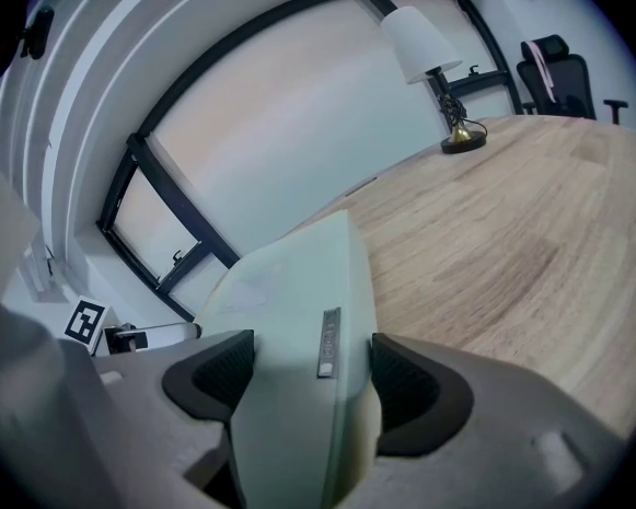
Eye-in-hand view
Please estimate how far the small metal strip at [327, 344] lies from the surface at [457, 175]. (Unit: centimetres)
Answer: Somewhere around 36.9 centimetres.
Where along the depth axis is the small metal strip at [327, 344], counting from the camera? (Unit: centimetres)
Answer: It's roughly 8.3 centimetres from the lens.
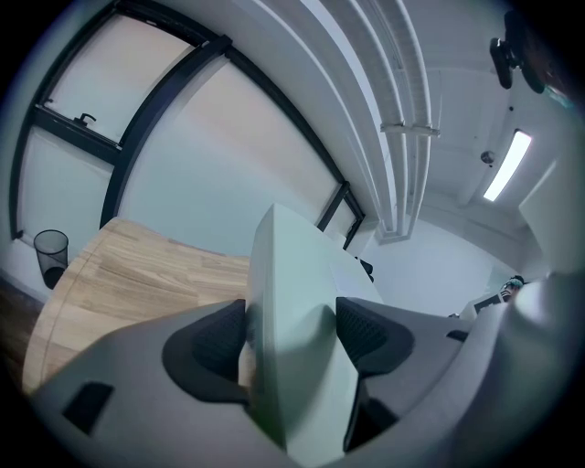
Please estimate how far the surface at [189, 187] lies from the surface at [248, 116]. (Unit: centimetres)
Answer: Somewhere around 58.3 centimetres.
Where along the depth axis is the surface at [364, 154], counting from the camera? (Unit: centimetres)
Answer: It's roughly 105.5 centimetres from the lens.
